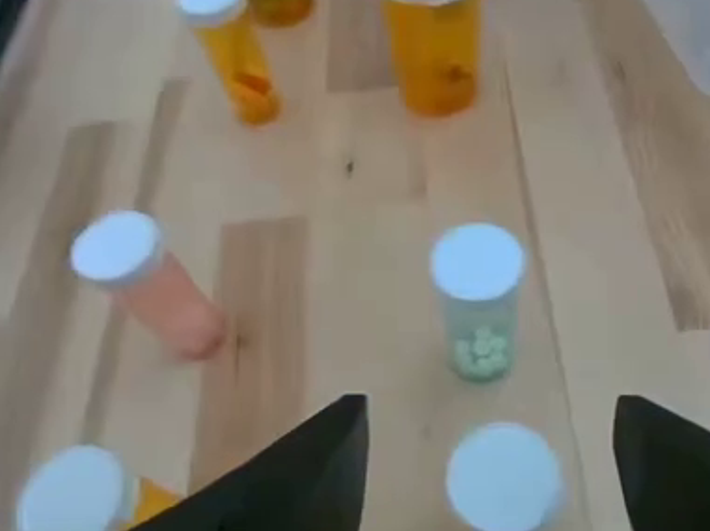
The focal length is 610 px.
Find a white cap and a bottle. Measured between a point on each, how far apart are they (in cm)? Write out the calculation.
White cap: at (502, 468), depth: about 14.5 cm
Bottle: at (120, 259), depth: about 18.3 cm
Offset in the image plane: about 12.3 cm
Depth offset = 18.3 - 14.5 = 3.8 cm
Straight-line distance = sqrt(offset in the image plane^2 + depth offset^2) = sqrt(12.3^2 + 3.8^2) = 12.9 cm
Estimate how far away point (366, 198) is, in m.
0.27
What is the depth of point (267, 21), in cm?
33.3
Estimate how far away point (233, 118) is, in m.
0.30
